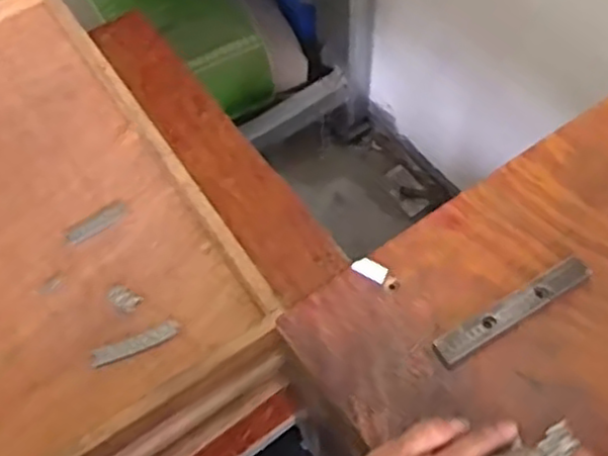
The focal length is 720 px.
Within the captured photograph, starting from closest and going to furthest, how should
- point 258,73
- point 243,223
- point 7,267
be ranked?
point 7,267 → point 243,223 → point 258,73

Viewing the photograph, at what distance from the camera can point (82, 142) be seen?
1.883ft

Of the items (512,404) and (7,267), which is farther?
(7,267)

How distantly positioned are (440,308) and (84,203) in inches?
11.19

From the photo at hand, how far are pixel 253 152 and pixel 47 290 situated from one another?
290 millimetres

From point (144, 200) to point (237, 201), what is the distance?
0.19 meters

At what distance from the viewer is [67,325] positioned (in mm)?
502

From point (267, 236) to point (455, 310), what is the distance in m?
0.31

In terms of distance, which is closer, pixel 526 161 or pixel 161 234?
pixel 526 161

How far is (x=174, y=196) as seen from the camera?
545mm

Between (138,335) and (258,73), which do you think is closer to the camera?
(138,335)

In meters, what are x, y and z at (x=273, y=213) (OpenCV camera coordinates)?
(-0.029, -0.014, 0.691)

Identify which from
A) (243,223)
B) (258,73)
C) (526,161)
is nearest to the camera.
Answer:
(526,161)

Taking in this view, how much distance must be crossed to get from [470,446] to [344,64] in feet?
3.16

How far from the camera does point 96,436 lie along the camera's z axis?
442 mm

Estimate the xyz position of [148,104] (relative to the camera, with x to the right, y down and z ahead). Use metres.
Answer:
(-0.170, -0.135, 0.795)

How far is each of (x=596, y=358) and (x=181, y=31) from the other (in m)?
0.94

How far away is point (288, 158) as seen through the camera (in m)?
1.38

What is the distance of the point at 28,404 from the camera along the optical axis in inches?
18.65

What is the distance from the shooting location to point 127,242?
528 mm

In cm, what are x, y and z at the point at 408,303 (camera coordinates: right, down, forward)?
(6.0, 4.3, 41.1)

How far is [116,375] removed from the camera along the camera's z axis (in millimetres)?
476

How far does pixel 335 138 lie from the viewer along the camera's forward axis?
4.486ft
